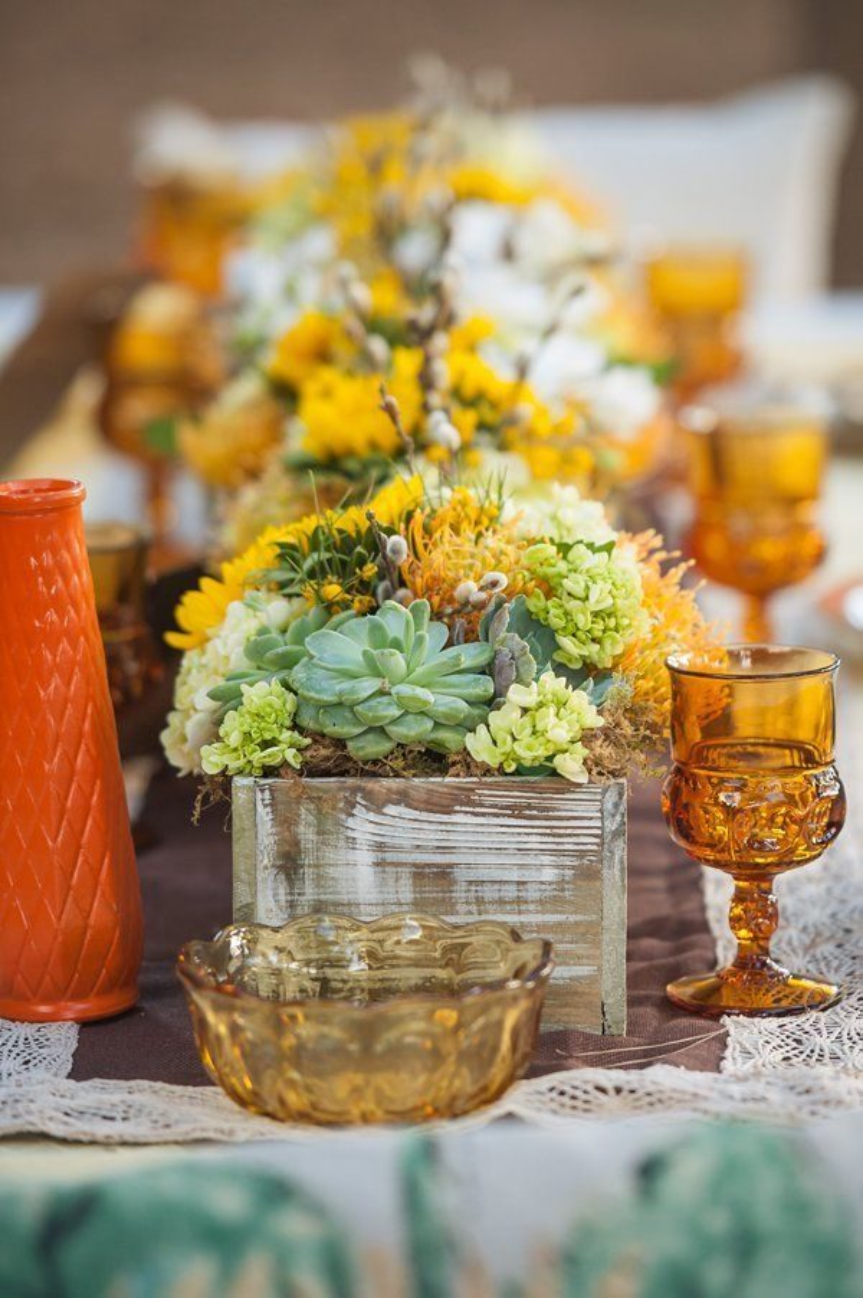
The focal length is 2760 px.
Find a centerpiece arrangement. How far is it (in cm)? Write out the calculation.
Location: (439, 711)
Edge pixels: (189, 595), (620, 797)
Size in the image = sqrt((620 - 189)**2 + (797 - 595)**2) = 476 px
Actual size ~ 18.3 cm
Depth = focal length * actual size / size in the image = 2760 * 18.3 / 476 = 106.1 cm
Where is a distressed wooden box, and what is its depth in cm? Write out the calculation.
Location: (452, 867)
Edge pixels: (233, 818), (624, 904)
Size in the image = sqrt((624 - 233)**2 + (904 - 818)**2) = 400 px
Actual size ~ 15.3 cm
Depth = focal length * actual size / size in the image = 2760 * 15.3 / 400 = 105.6 cm
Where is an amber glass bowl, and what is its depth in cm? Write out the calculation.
Location: (364, 1016)
Edge pixels: (192, 1016), (540, 1013)
Size in the image = sqrt((540 - 192)**2 + (1016 - 1013)**2) = 348 px
Actual size ~ 12.0 cm
Depth = focal length * actual size / size in the image = 2760 * 12.0 / 348 = 95.2 cm
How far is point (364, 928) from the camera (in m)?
1.026
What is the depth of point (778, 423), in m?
1.533
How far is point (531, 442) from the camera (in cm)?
145.7
